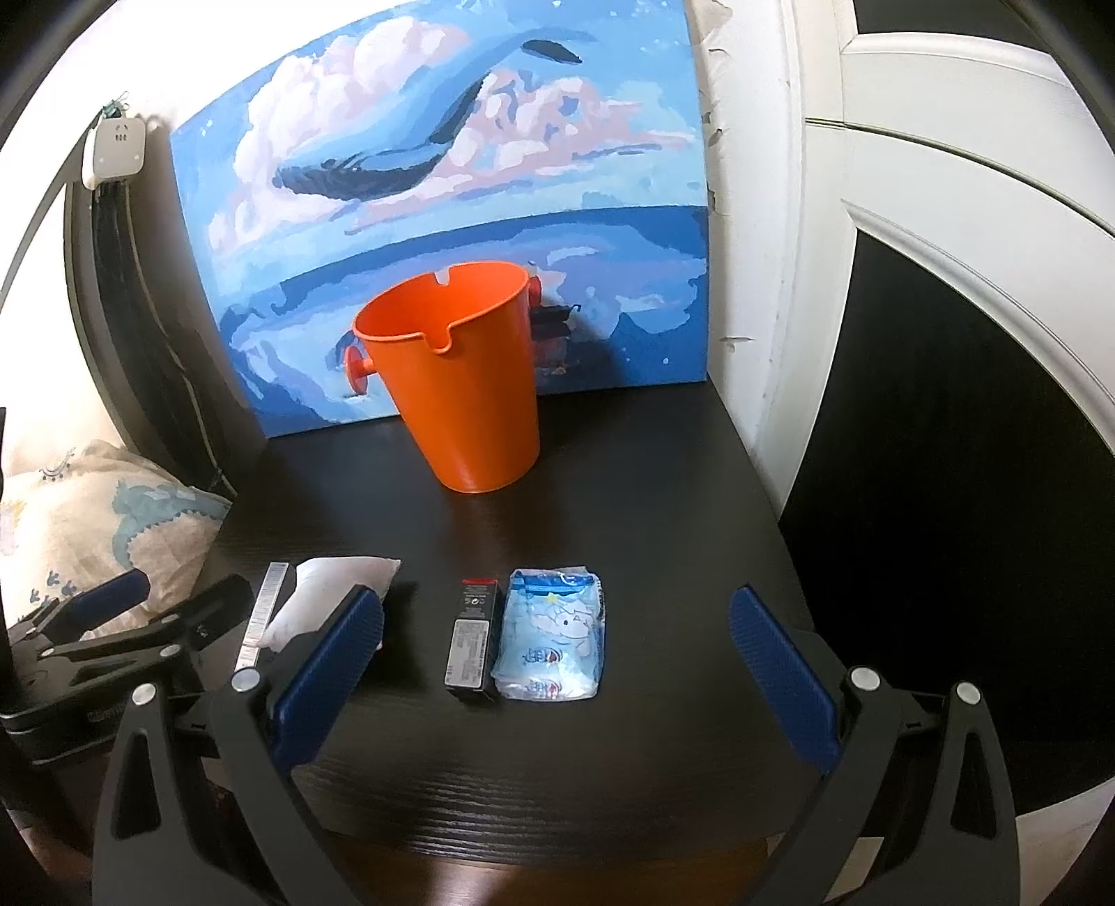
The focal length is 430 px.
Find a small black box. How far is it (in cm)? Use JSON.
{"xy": [474, 643], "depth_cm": 21.7}
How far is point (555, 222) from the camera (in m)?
0.30
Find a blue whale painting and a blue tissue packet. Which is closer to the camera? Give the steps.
Blue whale painting: pixel (431, 133), depth ≈ 24.3 cm
Blue tissue packet: pixel (551, 643), depth ≈ 21.9 cm
Compare the depths: 21.9 < 24.3
Closer to the camera: blue tissue packet
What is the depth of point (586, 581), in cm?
24.6
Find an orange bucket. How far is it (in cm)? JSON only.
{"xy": [478, 325], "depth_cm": 22.3}
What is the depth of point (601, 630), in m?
0.23
